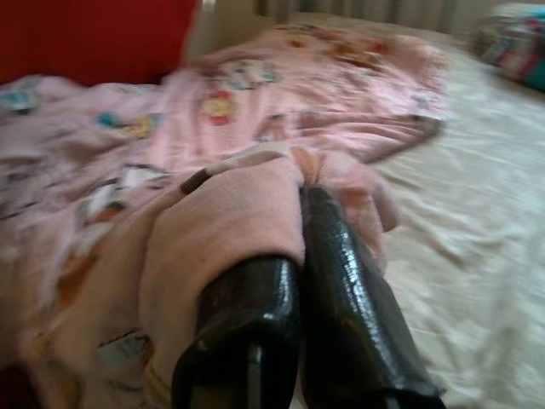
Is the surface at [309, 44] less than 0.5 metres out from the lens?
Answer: no
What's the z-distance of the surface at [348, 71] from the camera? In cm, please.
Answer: Somewhere near 96.8 centimetres.
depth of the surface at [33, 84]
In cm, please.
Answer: Maybe 57.4 centimetres.
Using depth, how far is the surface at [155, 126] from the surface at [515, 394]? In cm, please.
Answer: Estimated: 65.0 centimetres.
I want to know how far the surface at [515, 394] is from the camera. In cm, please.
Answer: That's 37.1 centimetres.
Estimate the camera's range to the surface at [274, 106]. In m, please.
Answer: Roughly 0.785 metres from the viewpoint.
